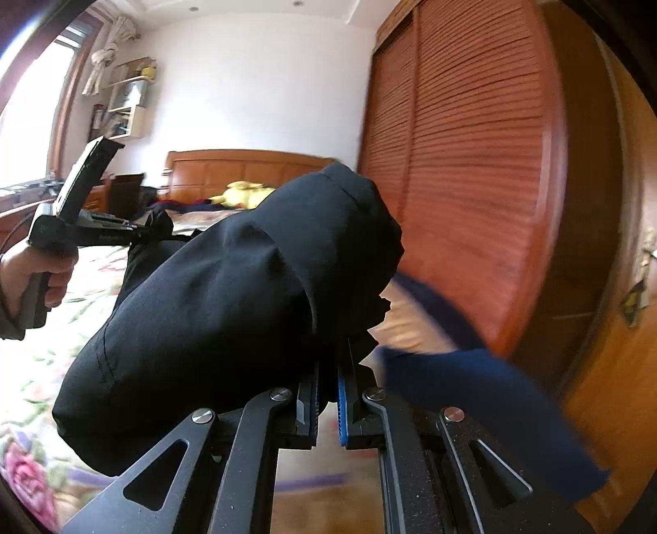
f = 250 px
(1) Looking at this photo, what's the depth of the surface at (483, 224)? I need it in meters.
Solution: Close to 0.46 m.
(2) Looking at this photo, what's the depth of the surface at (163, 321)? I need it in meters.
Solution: Close to 0.08 m.
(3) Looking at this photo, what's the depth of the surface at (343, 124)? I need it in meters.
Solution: Close to 1.83 m.
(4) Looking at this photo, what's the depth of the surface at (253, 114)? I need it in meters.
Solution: Close to 1.68 m.
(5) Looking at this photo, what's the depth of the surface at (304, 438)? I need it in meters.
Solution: Close to 0.06 m.
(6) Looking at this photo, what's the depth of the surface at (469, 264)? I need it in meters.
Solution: Close to 0.51 m.
